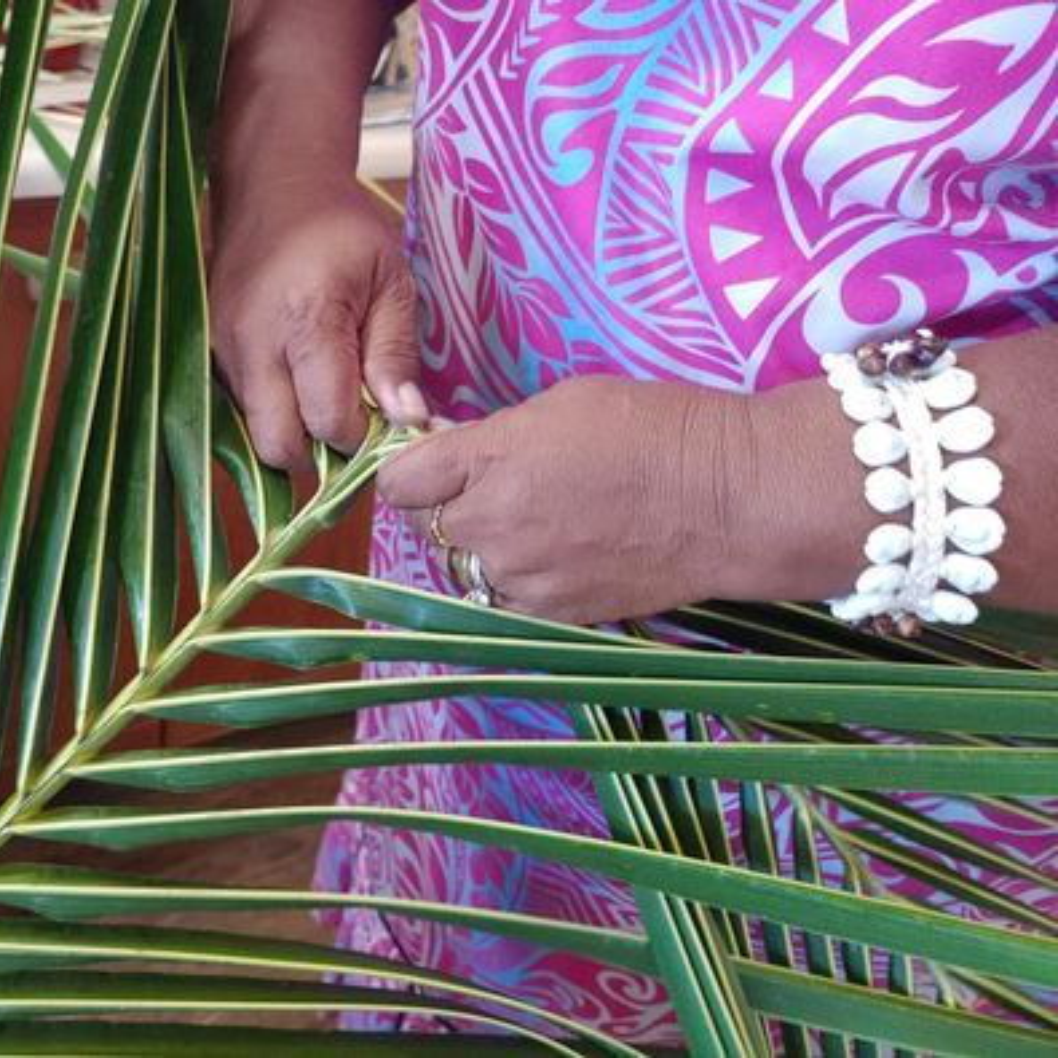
**Question:** I need the length of the shell bracelet @ (922, 440).
A: 23.3 centimetres
B: 4.3 centimetres
C: 13.3 centimetres
D: 7.6 centimetres
**Answer:** D

**Question:** 6 centimetres wide hole, the shell bracelet @ (922, 440) pass or not
A: No
B: Yes
**Answer:** B

**Question:** Depth to the shell bracelet @ (922, 440), please.
A: 131.7 centimetres
B: 270.8 centimetres
C: 64.1 centimetres
**Answer:** C

